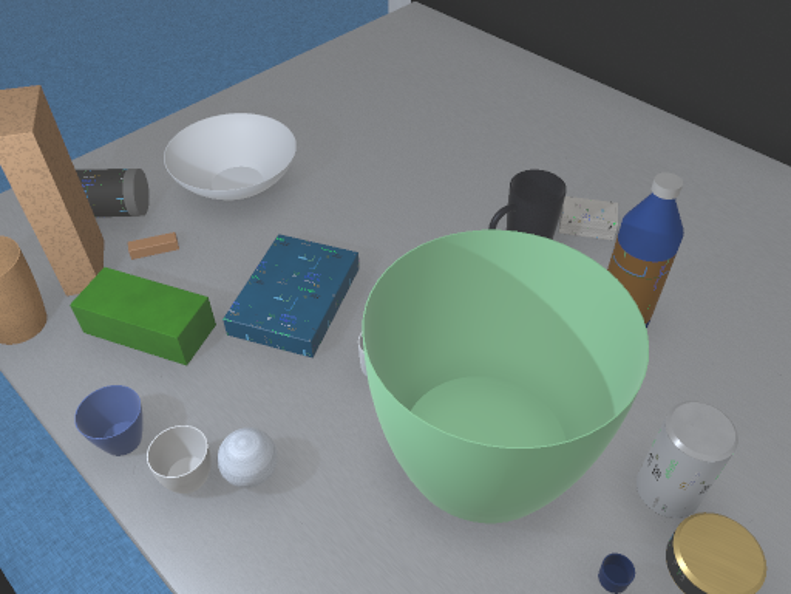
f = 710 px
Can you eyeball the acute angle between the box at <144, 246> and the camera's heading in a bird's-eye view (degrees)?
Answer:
72
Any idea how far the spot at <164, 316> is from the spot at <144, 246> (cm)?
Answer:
18.1
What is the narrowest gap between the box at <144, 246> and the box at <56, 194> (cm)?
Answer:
3.7
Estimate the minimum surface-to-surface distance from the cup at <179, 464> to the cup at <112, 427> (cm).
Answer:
3.1
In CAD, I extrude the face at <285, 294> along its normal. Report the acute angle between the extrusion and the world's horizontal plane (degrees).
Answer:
90
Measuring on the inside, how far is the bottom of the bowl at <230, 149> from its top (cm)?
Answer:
6.1
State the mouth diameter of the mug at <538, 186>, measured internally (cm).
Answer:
7.1
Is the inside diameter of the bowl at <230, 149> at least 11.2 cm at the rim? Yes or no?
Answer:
yes
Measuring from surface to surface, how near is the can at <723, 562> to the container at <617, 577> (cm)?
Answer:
3.9
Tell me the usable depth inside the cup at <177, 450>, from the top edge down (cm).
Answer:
4.8
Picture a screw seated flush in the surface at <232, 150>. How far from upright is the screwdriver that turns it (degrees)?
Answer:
39
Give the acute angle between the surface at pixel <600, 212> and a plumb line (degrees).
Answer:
89
